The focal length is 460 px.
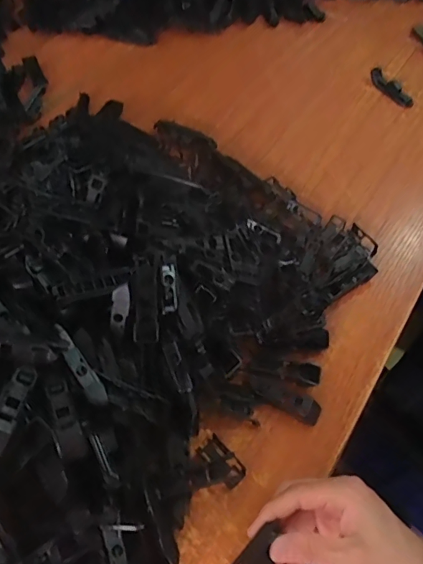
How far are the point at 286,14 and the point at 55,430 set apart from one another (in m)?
0.678

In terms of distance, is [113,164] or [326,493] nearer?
[326,493]

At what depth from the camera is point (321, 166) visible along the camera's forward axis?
54.1 centimetres

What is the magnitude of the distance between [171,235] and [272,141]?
0.235 m

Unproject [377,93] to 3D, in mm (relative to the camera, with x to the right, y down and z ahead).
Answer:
(220, -249, 604)

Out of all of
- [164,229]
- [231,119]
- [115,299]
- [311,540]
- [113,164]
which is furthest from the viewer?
[231,119]

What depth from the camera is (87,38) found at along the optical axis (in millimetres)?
682

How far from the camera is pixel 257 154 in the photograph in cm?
56.1

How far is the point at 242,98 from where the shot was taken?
0.615 meters

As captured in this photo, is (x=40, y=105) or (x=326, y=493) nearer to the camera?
(x=326, y=493)

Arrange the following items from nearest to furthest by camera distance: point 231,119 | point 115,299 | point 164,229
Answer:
point 115,299
point 164,229
point 231,119

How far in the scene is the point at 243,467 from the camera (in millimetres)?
357

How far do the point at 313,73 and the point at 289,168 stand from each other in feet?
0.601

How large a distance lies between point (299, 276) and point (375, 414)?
1.103 ft

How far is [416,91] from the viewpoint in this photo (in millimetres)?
618

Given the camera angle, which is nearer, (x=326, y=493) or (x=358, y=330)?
(x=326, y=493)

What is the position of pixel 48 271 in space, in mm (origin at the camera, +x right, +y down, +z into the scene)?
(-123, -8, 359)

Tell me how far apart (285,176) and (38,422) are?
1.205 ft

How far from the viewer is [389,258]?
0.469 metres

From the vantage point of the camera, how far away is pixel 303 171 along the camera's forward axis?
0.534 meters

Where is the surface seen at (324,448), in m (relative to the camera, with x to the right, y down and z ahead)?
(0.091, 0.134, 0.367)

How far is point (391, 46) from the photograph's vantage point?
661mm

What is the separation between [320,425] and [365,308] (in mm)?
124
